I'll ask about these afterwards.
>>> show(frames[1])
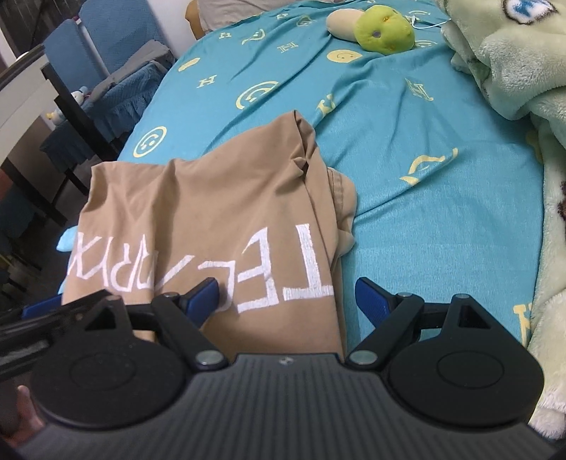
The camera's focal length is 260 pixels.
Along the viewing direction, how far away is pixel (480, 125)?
It's about 244 millimetres away.
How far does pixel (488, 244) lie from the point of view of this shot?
I'd estimate 165 millimetres.
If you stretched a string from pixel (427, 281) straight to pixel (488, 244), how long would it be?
About 67 millimetres apart.
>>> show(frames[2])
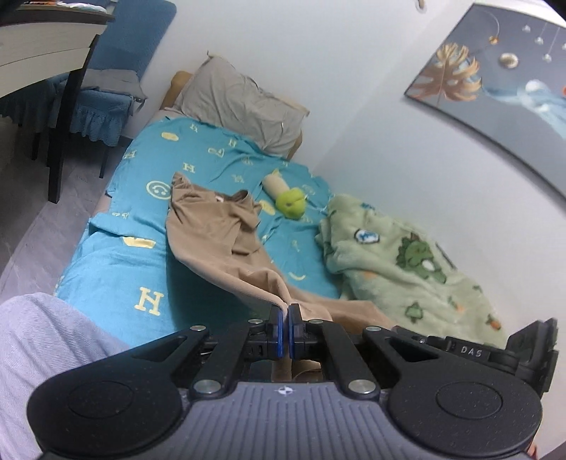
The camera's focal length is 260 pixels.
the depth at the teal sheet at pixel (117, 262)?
Estimated at 406 millimetres.
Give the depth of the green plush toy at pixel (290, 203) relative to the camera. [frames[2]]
948 millimetres from the camera.
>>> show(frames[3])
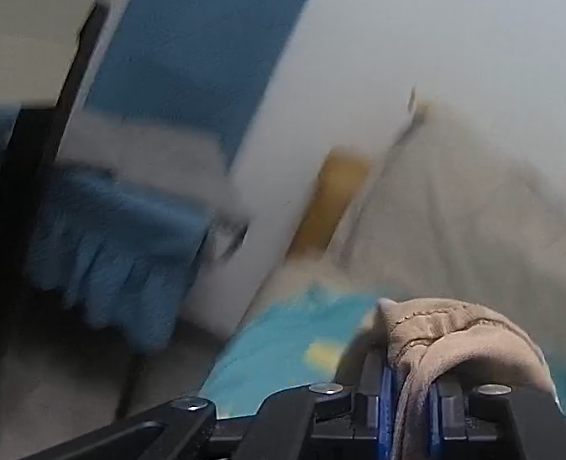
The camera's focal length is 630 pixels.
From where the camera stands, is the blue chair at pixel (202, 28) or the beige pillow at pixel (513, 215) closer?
The beige pillow is closer.
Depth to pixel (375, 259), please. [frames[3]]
Close to 1160 millimetres.
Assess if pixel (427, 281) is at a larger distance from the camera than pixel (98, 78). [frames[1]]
No
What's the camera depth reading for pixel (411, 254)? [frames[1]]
Close to 177 millimetres.
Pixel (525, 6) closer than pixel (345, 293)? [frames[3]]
No
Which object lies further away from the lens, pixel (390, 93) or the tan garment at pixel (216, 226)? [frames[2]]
Pixel (390, 93), by depth.
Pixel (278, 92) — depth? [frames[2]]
1429 millimetres from the camera.
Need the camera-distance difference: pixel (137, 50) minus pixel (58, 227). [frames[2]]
Pixel (137, 50) is farther by 210 millimetres.
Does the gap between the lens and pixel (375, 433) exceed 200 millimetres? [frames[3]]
No
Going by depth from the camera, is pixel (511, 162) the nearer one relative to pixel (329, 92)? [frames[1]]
Yes
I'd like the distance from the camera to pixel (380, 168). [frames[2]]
About 1373 millimetres from the camera.
